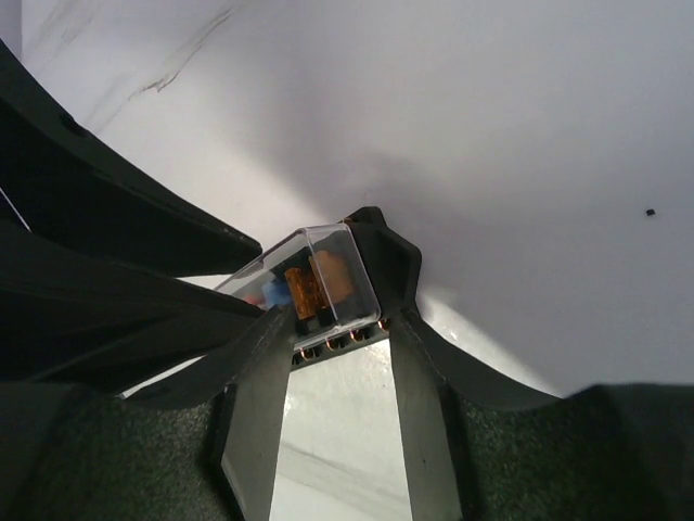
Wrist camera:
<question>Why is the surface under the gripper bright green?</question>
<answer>The surface isn't bright green; it's whitish with grey streaks.</answer>
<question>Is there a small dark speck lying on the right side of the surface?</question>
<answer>Yes, there is.</answer>
<question>I'd like the distance from the camera to point (397, 70).</question>
<answer>Around 0.165 metres</answer>
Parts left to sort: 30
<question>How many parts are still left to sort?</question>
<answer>30 parts</answer>
<question>Which is nearer to the camera, would you say: the point at (382, 258) or point (580, 384)?</question>
<answer>Point (580, 384)</answer>
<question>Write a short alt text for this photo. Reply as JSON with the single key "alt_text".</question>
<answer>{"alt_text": "Dark gripper fingers around a small black part with a clear cover, above a pale surface with grey streaks."}</answer>
